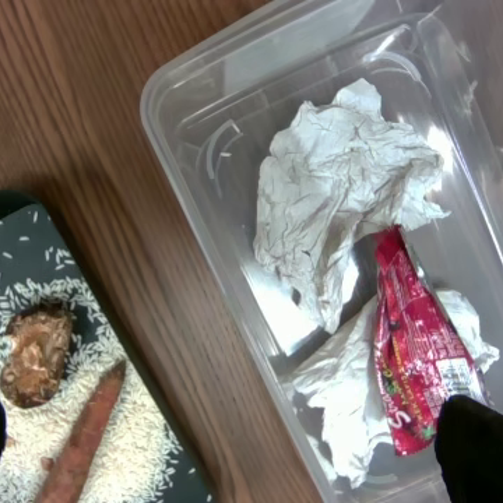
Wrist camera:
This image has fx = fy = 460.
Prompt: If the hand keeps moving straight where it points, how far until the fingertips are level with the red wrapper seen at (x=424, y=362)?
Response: About 14.4 cm.

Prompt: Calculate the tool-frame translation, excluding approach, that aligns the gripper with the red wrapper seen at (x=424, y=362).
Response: Right: 12.1 cm, down: 10.7 cm.

